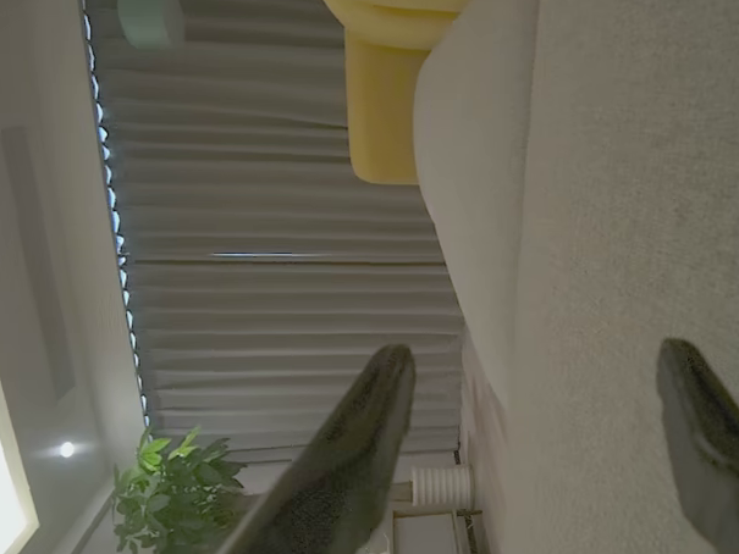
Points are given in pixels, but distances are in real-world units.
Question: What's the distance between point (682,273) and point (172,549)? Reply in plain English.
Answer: Point (172,549) lies at a distance from point (682,273) of about 378 centimetres.

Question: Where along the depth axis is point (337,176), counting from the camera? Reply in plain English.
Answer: Seen from the camera, point (337,176) lies at a depth of 388 centimetres.

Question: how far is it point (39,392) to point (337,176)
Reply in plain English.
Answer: Between point (39,392) and point (337,176), the distance is 202 centimetres.

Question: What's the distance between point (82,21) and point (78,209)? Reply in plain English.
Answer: In the real scene, point (82,21) and point (78,209) are separated by 102 centimetres, point to point.

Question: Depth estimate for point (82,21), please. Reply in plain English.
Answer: The depth of point (82,21) is 370 centimetres.

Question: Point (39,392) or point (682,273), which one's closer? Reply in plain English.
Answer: Of point (682,273) and point (39,392), the shallower in depth is point (682,273).

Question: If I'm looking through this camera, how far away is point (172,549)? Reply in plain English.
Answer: The camera sees point (172,549) at a depth of 347 centimetres.

